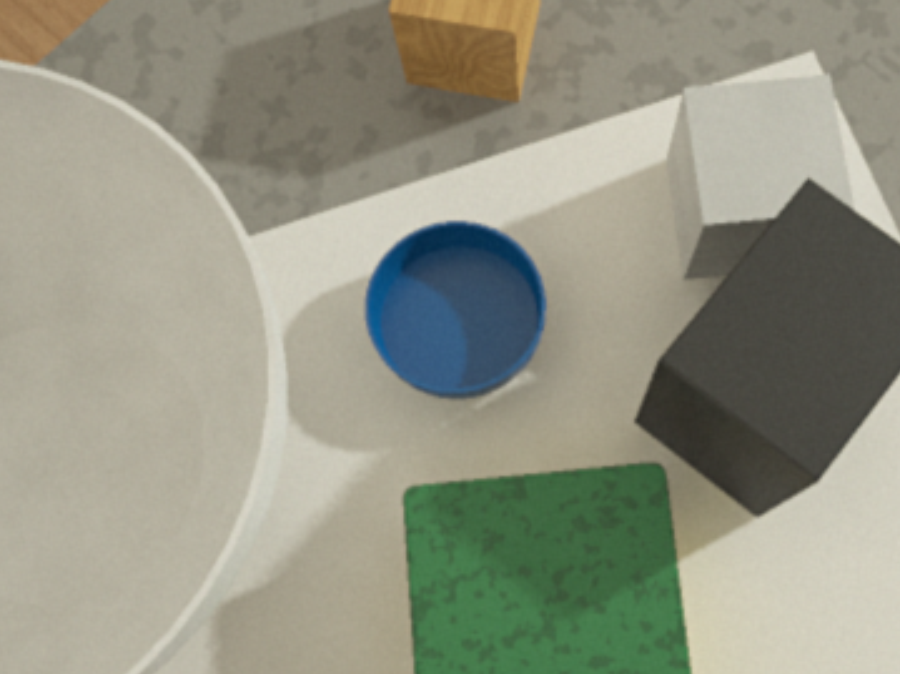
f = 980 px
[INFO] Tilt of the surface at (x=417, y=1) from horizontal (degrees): 1
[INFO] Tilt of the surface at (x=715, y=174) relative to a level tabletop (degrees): 0
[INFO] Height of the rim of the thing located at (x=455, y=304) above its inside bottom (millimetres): 14
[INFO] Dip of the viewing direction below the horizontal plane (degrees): 71
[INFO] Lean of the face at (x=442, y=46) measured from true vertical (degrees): 0
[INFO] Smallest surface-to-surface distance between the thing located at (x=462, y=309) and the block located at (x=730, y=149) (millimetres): 45
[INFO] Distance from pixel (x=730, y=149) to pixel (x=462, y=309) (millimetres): 93
